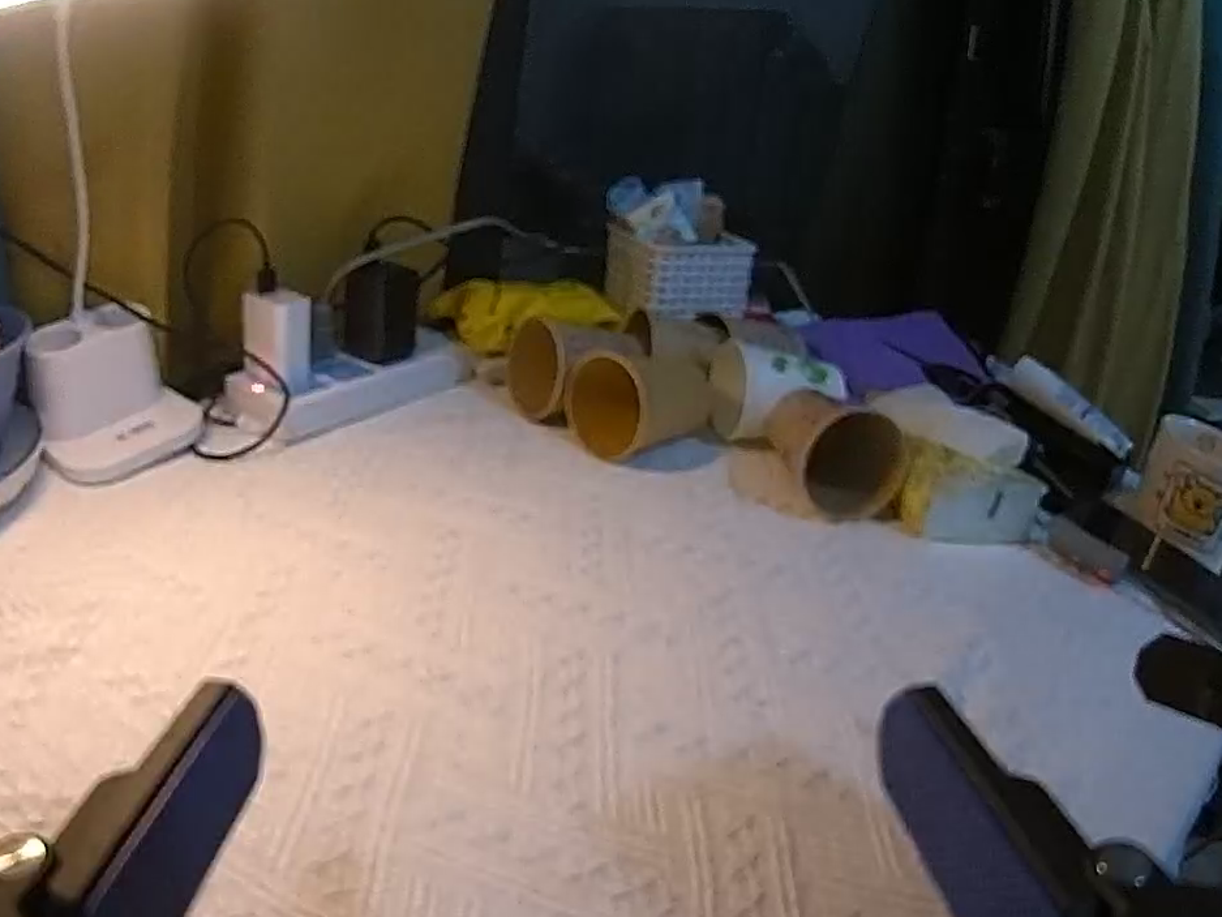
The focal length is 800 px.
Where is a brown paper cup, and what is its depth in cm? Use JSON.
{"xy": [870, 466], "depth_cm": 48.0}
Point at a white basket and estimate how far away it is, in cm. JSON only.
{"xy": [660, 278], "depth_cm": 60.5}
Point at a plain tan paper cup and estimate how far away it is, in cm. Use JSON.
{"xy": [544, 354], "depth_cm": 55.6}
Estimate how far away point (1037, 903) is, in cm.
6.5
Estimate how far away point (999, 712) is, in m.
0.321
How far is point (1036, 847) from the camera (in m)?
0.070
